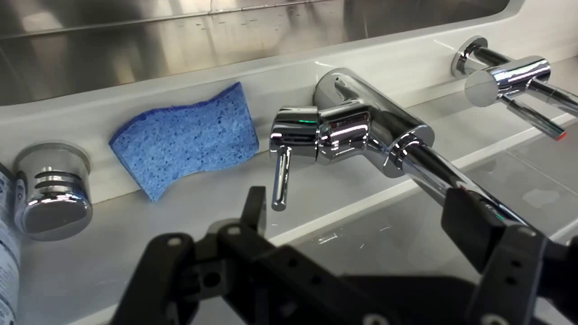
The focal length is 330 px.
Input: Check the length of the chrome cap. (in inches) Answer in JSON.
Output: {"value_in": 2.7}
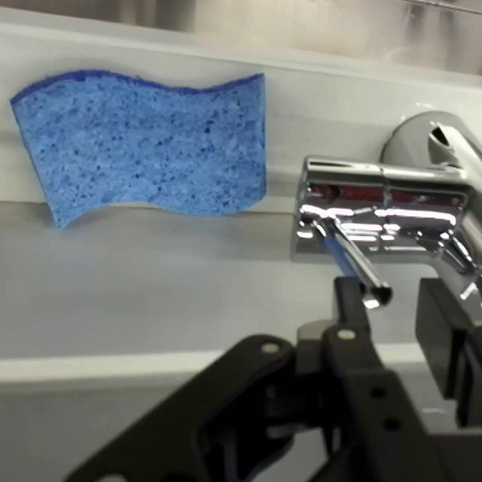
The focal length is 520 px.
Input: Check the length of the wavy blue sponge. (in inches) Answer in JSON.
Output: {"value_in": 4.1}
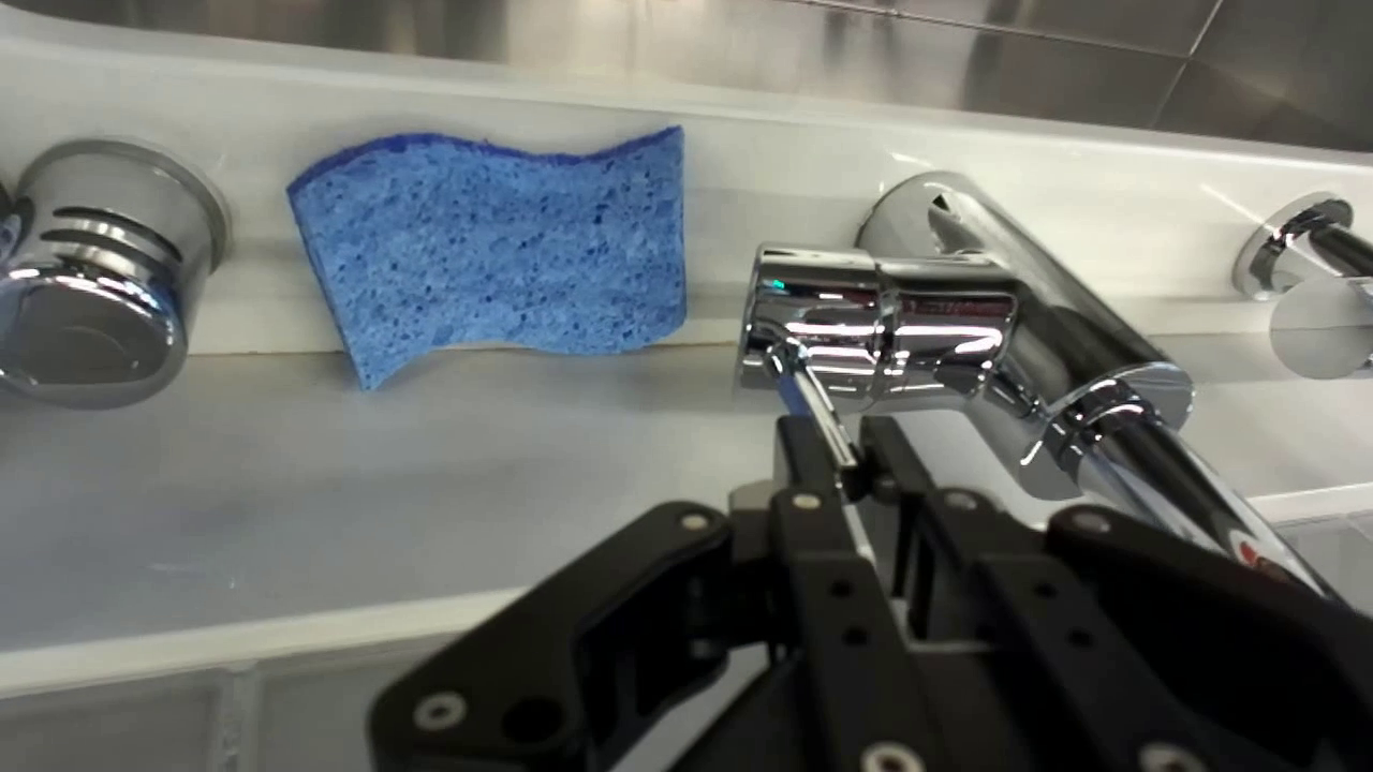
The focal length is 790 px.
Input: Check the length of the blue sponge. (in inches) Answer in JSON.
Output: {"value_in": 4.1}
